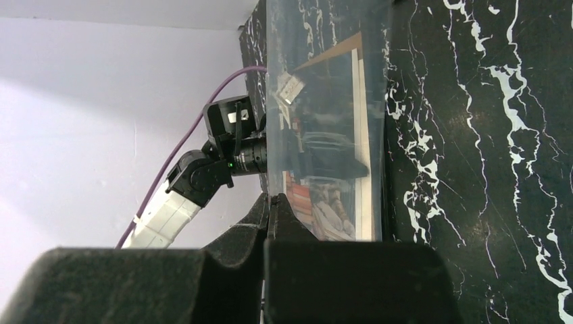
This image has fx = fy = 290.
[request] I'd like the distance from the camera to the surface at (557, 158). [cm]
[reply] Maybe 22.8 cm.
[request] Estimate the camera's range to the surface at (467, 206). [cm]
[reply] The depth is 30.0 cm.
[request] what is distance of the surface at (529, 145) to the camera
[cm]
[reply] Roughly 24.4 cm from the viewpoint.
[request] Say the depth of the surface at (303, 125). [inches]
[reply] Looks like 11.4 in.
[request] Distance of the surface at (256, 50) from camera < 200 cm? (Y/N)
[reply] Y
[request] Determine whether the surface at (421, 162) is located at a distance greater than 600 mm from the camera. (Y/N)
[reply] N
